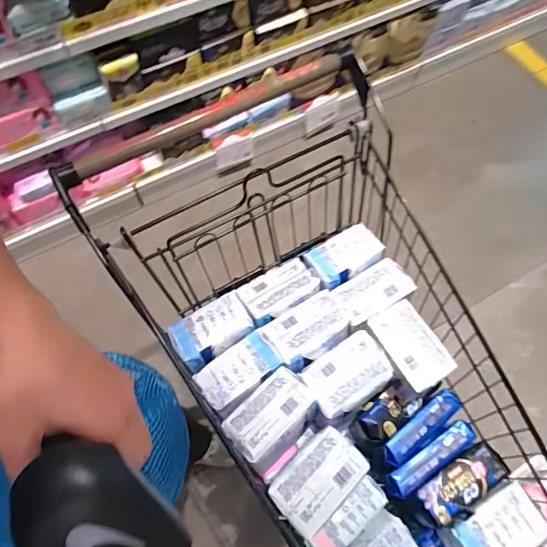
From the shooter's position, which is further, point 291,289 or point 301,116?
point 301,116

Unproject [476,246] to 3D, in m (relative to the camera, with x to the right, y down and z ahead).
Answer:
(0.820, -0.112, 1.707)

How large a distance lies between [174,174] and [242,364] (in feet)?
3.559

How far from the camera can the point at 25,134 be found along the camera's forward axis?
1151 mm

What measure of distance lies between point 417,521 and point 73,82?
4.135 ft

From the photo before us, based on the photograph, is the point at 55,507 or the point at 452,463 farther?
the point at 452,463

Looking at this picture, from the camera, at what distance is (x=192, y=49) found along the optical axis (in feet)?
3.912

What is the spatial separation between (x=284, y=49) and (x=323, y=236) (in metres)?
0.897

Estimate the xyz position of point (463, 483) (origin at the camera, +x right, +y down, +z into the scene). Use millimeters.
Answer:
(283, 311, 641)

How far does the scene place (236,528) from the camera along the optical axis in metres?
1.206

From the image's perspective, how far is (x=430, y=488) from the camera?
64.2 cm

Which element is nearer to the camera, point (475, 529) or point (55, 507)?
point (55, 507)

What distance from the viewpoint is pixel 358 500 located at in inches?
24.95

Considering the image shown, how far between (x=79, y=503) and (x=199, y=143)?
1404 mm

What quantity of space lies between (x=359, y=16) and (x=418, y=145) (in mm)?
784

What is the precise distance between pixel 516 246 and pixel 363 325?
1.301 metres

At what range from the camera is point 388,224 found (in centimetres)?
69.7

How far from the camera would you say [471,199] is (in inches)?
79.02

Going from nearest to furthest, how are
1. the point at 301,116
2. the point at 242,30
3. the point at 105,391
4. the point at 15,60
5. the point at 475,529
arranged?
the point at 105,391 < the point at 475,529 < the point at 15,60 < the point at 242,30 < the point at 301,116

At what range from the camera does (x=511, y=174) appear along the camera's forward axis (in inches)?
75.30

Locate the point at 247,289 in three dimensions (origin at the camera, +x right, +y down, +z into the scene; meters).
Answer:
(-0.044, 0.025, 0.708)

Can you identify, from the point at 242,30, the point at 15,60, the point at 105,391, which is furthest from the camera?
the point at 242,30

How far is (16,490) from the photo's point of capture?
0.232m
